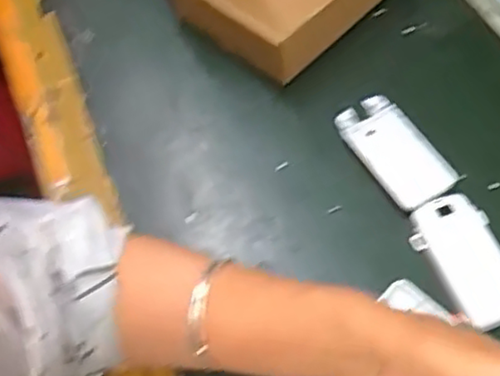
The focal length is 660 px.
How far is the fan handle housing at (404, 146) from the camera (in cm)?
49.9
